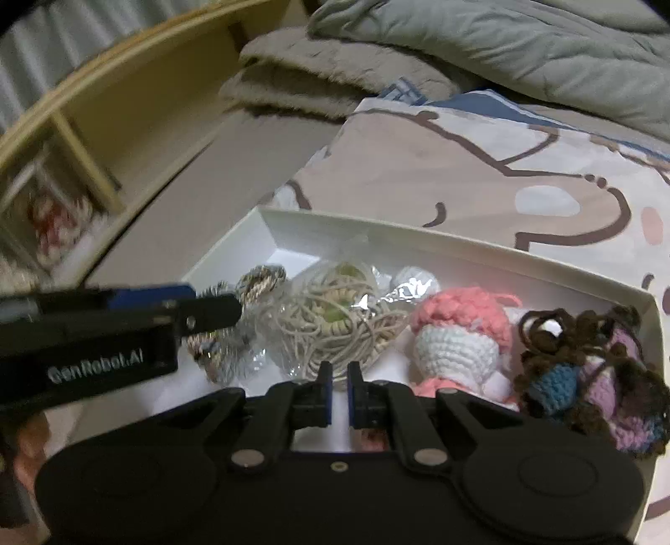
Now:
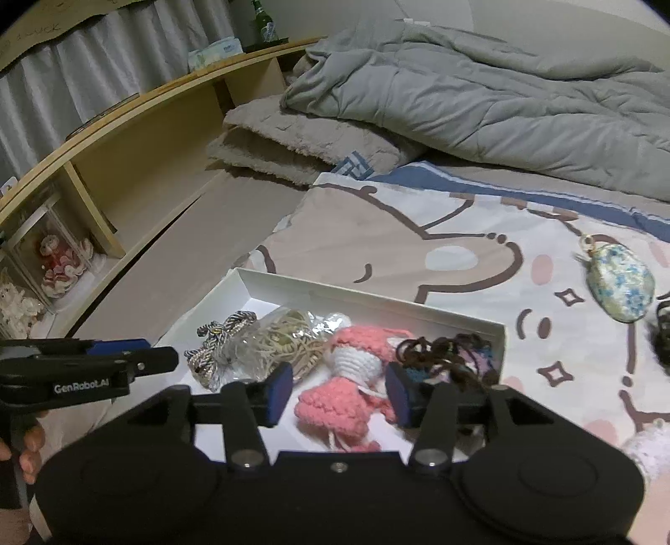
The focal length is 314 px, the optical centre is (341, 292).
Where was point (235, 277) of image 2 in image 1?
[256, 220]
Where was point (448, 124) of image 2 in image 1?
[510, 53]
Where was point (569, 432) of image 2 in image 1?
on the gripper
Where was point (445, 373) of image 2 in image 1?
[608, 371]
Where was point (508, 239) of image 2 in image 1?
[608, 184]
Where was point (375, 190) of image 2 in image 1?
[436, 115]
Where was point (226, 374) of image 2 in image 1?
[242, 361]
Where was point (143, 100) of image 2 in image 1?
[143, 37]
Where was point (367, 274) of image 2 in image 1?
[440, 217]
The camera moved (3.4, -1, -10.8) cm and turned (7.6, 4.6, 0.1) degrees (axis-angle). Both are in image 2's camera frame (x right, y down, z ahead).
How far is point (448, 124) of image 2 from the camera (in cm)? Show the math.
Match in image 1: (510, 53)
Lens distortion: too large to triangulate
Depth by eye: about 49.2 cm
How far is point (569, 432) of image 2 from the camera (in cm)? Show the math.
Match in image 1: it moves with the camera, so can't triangulate
Depth by eye: about 5.4 cm
